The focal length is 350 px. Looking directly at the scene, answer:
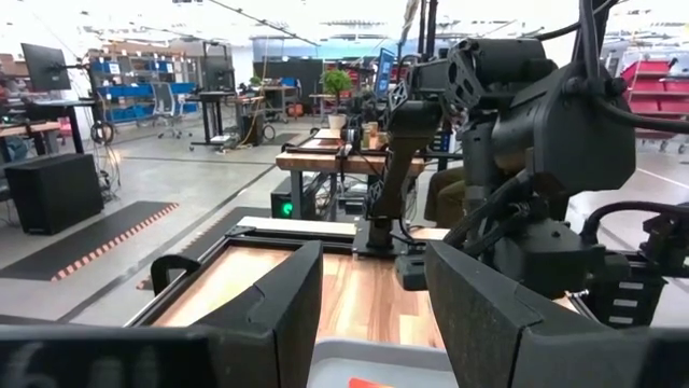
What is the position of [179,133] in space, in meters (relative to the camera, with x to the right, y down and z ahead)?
(-3.118, -1.189, 6.463)

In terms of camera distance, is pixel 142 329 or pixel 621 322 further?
pixel 621 322

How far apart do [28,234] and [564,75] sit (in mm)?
3733

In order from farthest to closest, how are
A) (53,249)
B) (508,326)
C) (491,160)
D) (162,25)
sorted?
(162,25)
(53,249)
(491,160)
(508,326)

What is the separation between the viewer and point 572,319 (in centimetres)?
6.1

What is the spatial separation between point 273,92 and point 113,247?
12.745 ft

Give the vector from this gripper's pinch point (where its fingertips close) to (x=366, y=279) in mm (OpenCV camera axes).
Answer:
(30, 150, 604)

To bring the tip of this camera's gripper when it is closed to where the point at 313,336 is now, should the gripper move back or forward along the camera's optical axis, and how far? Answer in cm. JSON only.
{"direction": "back", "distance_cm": 2.0}

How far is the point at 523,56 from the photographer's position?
0.933 feet

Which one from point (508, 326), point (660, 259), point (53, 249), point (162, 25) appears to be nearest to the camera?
point (508, 326)

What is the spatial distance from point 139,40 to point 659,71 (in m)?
7.668

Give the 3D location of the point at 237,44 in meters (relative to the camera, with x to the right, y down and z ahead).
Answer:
(-1.767, -2.458, 5.605)

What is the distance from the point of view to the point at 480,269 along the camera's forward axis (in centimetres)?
8.4

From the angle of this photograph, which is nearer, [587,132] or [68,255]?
[587,132]

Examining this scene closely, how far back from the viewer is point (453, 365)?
8.6 centimetres

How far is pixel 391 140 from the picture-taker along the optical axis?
55.2 centimetres

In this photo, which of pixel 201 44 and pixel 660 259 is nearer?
pixel 660 259

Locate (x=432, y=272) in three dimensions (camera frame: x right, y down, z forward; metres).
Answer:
(0.024, 0.021, 0.099)

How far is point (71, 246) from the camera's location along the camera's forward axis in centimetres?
261.2

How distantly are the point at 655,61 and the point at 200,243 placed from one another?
603.5 centimetres

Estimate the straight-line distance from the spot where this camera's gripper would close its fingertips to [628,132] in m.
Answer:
0.202

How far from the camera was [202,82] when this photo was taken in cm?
569.5

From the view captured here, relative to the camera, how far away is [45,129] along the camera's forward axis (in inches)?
123.41

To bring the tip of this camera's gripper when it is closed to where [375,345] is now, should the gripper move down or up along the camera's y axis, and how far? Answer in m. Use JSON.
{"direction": "down", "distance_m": 0.196}

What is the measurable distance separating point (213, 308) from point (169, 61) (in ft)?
20.357

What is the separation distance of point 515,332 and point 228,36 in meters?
6.374

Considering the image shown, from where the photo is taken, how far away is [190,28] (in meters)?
5.533
